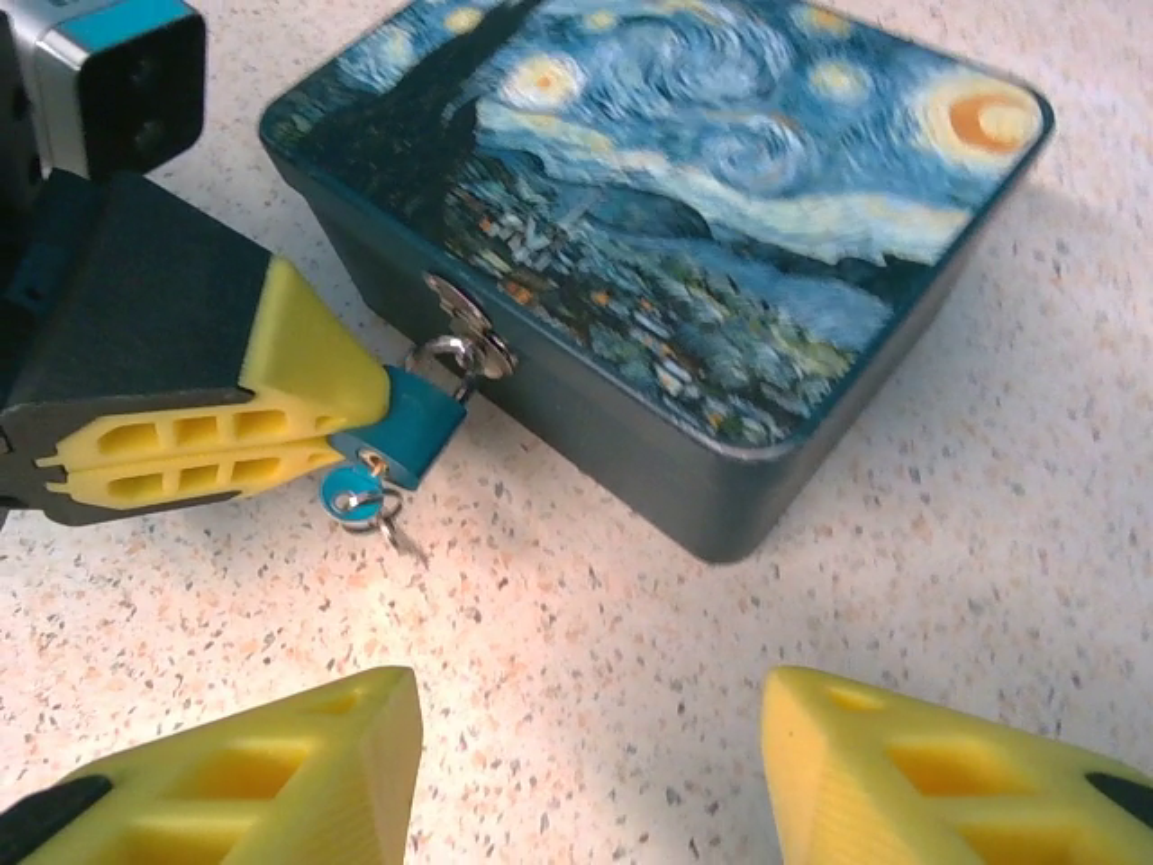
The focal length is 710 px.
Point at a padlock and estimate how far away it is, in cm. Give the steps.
Location: (399, 446)
Endpoints: (391, 388), (455, 432)
Size in pixels = sqrt((455 - 391)^2 + (432 - 388)^2) = 78 px
Real size ≈ 1.8 cm
Distance = focal length * real size / size in pixels = 710 * 1.8 / 78 = 16.4 cm
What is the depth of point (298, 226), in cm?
27.8
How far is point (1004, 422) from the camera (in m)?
0.212
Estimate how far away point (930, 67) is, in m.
0.178
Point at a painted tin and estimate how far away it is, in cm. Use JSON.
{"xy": [710, 208], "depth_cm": 16.3}
